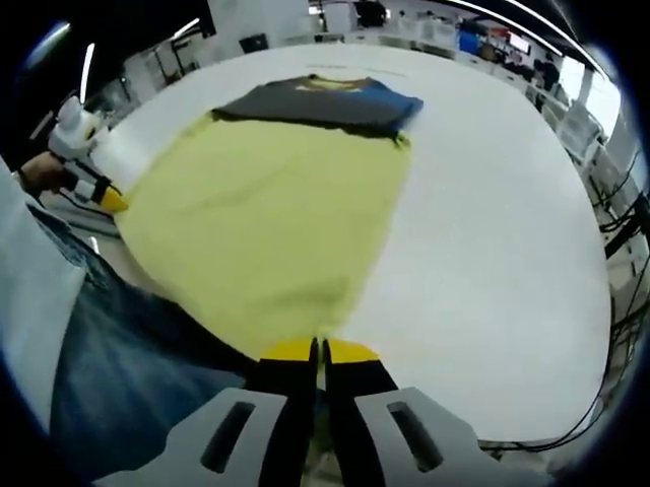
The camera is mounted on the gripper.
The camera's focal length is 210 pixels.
Operator: In the actual world, the spot at pixel (430, 356) is how far from the spot at pixel (346, 244), in m?
Robot: 0.094 meters
Operator: Let me know whether the spot at pixel (346, 244) is farther from the camera than 0.1 meters. Yes or no?
Robot: yes
Operator: What depth would a depth sensor at the camera report for the spot at pixel (371, 330), in m?
Robot: 0.119 meters
Operator: Work out how far the spot at pixel (435, 383) is from the camera's viewpoint. Report lengths in m.
Robot: 0.095 meters
Operator: For this image, is the camera closer to the spot at pixel (423, 234) or not, when compared with the spot at pixel (416, 166)? Yes or no?
Robot: yes
Operator: What distance separates the spot at pixel (430, 356) from the camera, in m?
Robot: 0.104 meters
